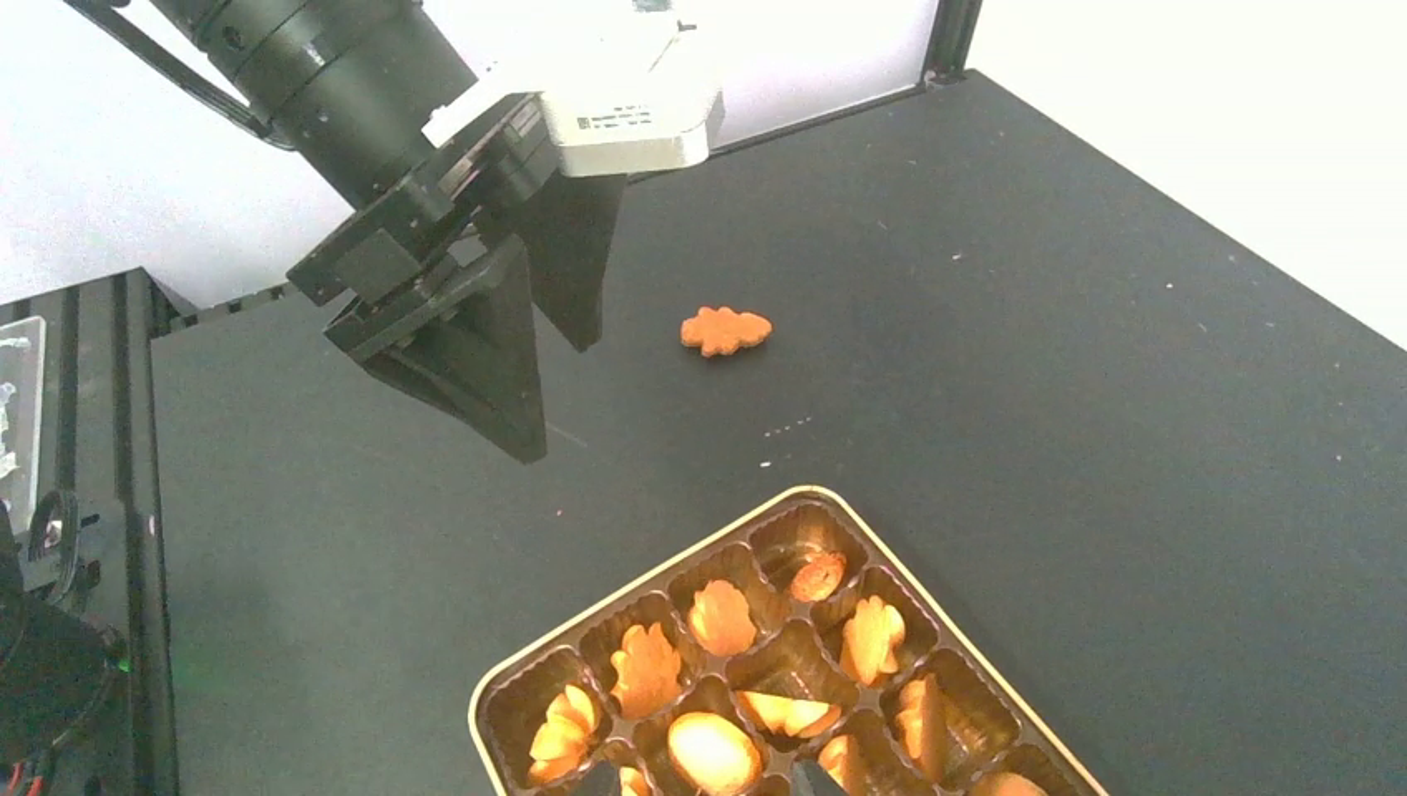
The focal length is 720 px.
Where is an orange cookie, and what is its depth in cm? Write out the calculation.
Pixel: (720, 330)
Endpoints: (681, 331), (770, 331)
Span in pixels = 770 - 681 = 89 px
True span ≈ 5.6 cm
Distance from the camera = focal length × true span / span in pixels = 720 × 5.6 / 89 = 45.3 cm
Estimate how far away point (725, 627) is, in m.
0.311
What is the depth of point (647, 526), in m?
0.380
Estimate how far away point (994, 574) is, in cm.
36.2
